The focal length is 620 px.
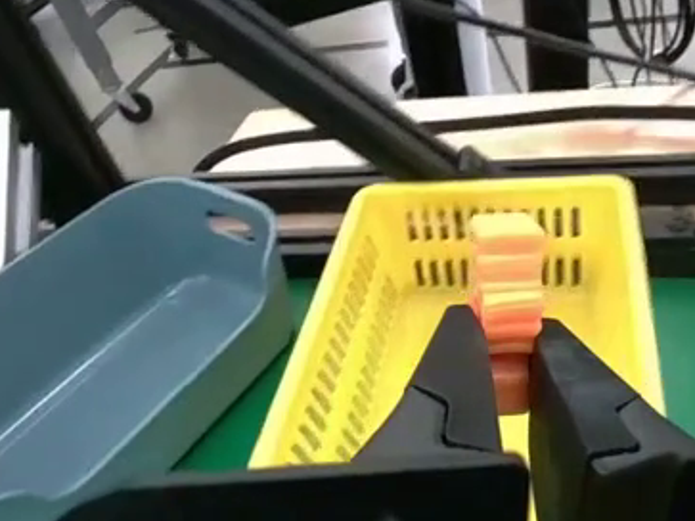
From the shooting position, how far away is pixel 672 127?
12.93 inches

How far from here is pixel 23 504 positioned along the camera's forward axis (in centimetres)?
19.7

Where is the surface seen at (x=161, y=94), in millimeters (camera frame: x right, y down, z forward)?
(-692, -633, 2467)

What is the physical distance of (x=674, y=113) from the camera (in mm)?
332

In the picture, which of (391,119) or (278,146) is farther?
(278,146)

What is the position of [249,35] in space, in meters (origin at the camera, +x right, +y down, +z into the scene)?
(-0.036, -0.085, 0.239)

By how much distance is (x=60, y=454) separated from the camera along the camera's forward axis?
276 mm

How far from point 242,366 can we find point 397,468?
23.0cm

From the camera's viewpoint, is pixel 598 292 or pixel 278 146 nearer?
pixel 598 292

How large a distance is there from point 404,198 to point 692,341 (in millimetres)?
132

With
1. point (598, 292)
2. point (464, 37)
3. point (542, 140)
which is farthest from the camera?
point (464, 37)

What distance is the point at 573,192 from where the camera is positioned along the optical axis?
0.758 feet

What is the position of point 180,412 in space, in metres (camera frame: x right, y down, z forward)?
(-0.059, 0.055, 0.239)

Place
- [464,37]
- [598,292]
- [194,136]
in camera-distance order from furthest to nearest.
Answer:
[194,136] → [464,37] → [598,292]

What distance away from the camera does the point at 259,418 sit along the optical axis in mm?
264

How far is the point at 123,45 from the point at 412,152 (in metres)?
2.664

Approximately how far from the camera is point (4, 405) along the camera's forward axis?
11.41 inches

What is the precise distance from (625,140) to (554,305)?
0.135 metres

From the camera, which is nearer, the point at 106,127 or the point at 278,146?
the point at 278,146

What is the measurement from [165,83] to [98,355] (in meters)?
2.452

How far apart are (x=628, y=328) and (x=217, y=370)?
15.3cm

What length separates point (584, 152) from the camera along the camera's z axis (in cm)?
33.0

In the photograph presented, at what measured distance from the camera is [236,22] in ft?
0.782
